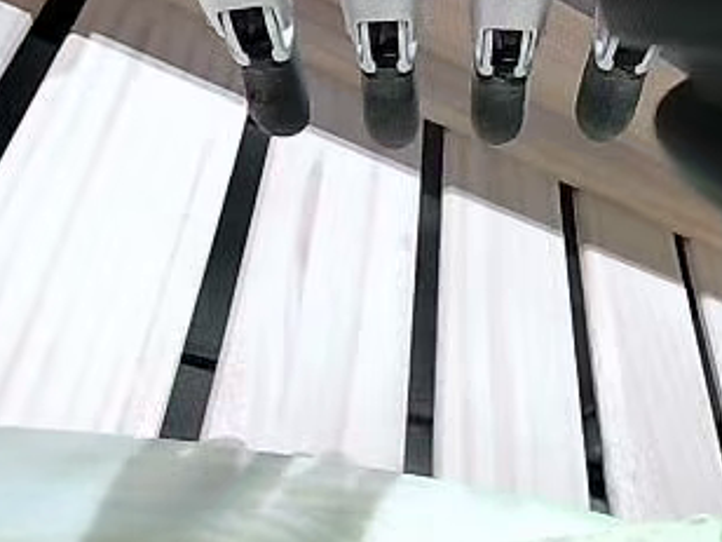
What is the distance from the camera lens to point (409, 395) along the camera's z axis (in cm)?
29.2

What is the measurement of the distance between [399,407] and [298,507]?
120mm

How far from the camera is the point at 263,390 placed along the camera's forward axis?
26.6cm

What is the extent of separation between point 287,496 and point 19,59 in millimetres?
210

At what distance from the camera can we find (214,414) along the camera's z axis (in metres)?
0.254

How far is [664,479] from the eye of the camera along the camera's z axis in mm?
326

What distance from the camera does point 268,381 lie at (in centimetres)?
27.0

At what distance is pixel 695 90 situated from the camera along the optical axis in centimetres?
6.2

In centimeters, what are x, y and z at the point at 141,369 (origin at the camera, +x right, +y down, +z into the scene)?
(-7.1, 3.3, 25.3)

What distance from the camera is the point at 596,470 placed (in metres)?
0.312

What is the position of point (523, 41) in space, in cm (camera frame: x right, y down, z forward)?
(3.5, -4.8, 15.5)

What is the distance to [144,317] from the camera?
26.4 cm

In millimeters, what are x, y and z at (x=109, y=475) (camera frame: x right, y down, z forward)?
(-55, 46, 171)

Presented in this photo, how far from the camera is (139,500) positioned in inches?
6.56
